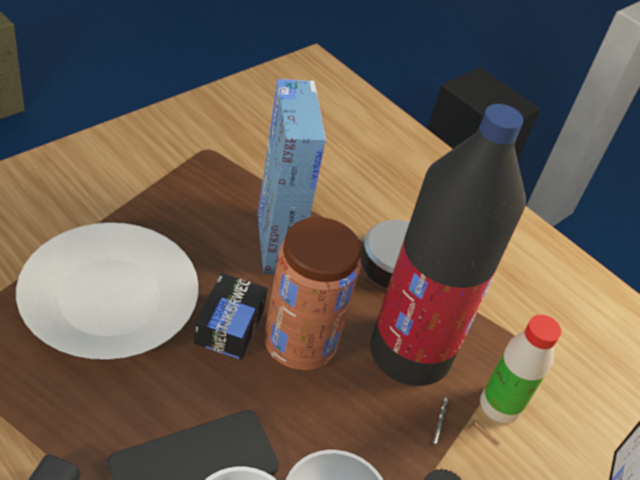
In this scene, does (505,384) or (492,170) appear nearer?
(492,170)

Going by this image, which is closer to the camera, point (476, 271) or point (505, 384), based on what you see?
point (476, 271)

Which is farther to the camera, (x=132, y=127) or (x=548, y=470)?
(x=132, y=127)

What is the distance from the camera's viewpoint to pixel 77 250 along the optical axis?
880 mm

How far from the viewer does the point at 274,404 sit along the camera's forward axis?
2.632 ft

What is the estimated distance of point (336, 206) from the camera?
1007 millimetres

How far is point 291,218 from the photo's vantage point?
33.58 inches

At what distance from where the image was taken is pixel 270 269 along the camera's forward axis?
90.7 cm

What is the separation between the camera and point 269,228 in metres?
0.872

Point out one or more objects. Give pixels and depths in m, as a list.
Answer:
- bottle (451, 252): 0.703 m
- box (289, 165): 0.799 m

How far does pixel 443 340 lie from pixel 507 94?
61.41 inches

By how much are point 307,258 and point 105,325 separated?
0.766 ft

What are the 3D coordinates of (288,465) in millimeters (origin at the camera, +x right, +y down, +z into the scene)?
(-29, 205, 760)

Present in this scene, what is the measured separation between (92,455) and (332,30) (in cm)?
237.0

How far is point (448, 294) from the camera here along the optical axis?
0.738m

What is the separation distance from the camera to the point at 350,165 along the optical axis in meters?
1.062

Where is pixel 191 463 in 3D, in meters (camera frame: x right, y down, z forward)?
(-0.113, 0.197, 0.738)

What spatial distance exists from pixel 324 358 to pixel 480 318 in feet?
0.648
